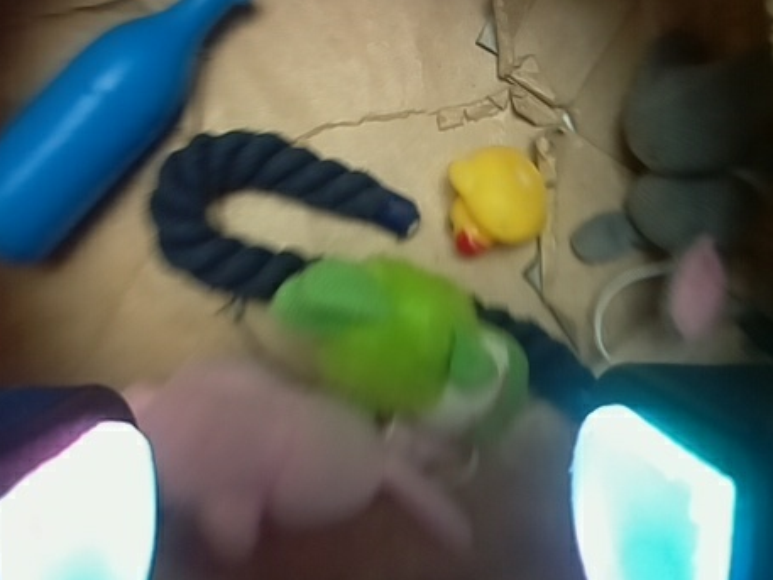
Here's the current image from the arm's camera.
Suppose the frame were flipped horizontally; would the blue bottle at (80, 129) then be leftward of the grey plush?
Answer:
No.
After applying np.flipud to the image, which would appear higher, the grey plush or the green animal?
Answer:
The green animal.
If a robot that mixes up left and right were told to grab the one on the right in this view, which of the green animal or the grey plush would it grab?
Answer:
The green animal.
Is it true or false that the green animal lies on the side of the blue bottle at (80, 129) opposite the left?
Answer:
True.
